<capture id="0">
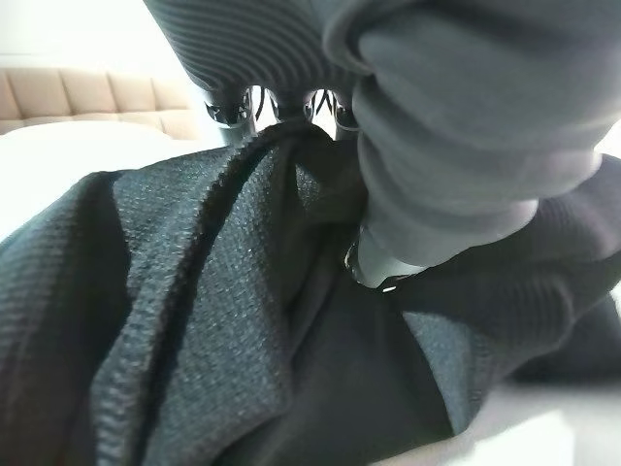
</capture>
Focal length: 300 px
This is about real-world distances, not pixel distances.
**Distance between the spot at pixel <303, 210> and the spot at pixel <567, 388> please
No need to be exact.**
~102 mm

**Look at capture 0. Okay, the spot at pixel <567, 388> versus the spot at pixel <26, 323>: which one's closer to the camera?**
The spot at pixel <26, 323>.

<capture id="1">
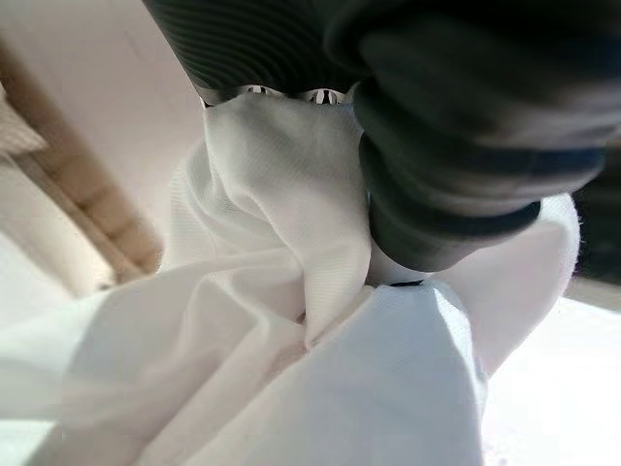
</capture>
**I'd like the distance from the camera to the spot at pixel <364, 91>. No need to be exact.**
62 mm or so.

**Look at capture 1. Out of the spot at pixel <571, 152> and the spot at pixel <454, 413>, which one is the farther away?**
That's the spot at pixel <454, 413>.

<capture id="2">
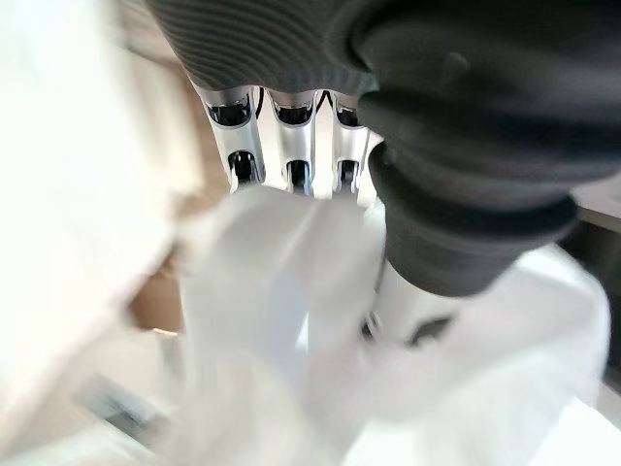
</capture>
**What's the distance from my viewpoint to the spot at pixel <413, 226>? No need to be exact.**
That's 77 mm.

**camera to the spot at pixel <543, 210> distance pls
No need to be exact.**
The spot at pixel <543, 210> sits about 67 mm away.

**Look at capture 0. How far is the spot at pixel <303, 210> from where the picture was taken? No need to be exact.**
Somewhere near 60 mm.

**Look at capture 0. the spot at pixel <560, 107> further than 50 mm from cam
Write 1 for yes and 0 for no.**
0

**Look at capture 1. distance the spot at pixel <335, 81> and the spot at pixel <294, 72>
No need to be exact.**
Somewhere around 11 mm.

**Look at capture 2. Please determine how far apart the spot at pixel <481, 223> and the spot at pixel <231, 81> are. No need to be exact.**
They're about 77 mm apart.

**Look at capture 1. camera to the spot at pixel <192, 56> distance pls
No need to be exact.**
Roughly 84 mm.

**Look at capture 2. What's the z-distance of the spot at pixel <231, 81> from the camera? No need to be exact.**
The camera is 87 mm from the spot at pixel <231, 81>.

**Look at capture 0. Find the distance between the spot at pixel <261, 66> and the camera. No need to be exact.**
Maybe 47 mm.

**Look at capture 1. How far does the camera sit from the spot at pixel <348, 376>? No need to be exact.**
Looks like 102 mm.

